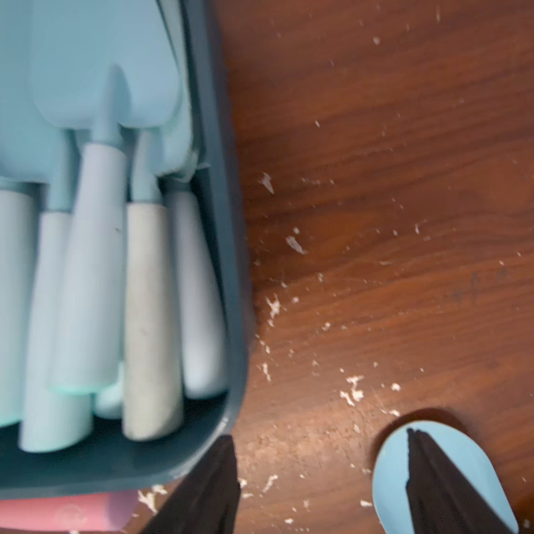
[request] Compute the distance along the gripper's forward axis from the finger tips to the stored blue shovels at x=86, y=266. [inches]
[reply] 2.6 inches.
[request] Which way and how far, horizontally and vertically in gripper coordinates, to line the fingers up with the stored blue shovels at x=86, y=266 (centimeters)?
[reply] Left: 10.4 centimeters, up: 2.9 centimeters.
